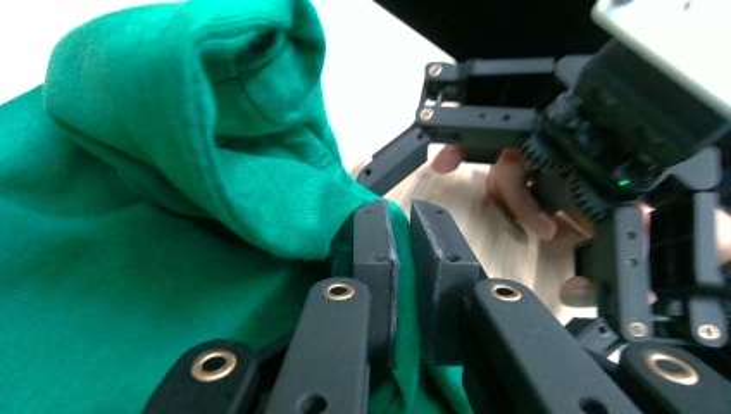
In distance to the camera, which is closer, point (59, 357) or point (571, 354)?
point (571, 354)

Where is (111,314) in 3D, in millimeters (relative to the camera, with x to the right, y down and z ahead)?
(-67, 29, 98)

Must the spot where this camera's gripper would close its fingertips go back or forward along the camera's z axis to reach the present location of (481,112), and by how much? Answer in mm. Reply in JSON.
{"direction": "forward", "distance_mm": 43}

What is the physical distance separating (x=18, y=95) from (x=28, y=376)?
0.084 metres

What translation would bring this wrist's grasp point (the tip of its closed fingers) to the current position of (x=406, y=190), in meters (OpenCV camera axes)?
(0.012, -0.016, 0.089)

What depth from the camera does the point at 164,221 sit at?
12.3cm

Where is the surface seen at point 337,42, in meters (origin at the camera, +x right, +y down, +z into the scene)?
(-0.021, -0.121, 0.275)

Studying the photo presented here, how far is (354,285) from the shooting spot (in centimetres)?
7.1

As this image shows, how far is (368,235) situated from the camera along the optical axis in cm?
8.9

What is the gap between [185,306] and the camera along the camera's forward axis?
11.1cm

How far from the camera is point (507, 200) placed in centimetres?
21.1

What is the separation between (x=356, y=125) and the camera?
8.60 inches

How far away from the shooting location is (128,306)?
10.2 cm

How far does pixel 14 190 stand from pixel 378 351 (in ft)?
0.354

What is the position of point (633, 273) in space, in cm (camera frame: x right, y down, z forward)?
(9.4, 2.3, 13.0)

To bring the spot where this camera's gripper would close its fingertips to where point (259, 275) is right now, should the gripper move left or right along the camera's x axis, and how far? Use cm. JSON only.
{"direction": "left", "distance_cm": 4.6}

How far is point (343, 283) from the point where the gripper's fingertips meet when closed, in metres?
0.045

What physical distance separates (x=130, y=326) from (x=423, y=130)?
12.6 centimetres

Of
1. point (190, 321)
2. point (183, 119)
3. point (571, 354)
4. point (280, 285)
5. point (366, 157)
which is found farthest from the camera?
point (366, 157)

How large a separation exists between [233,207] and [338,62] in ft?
0.619

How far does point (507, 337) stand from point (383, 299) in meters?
0.027

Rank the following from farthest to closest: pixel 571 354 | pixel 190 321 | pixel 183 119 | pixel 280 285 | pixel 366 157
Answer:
pixel 366 157 > pixel 280 285 > pixel 190 321 > pixel 183 119 > pixel 571 354

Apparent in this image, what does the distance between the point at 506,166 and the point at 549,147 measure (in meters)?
0.055

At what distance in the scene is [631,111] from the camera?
0.126m

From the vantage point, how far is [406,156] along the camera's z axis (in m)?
0.160

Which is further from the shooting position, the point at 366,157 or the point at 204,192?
the point at 366,157

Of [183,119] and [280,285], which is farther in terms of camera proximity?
[280,285]
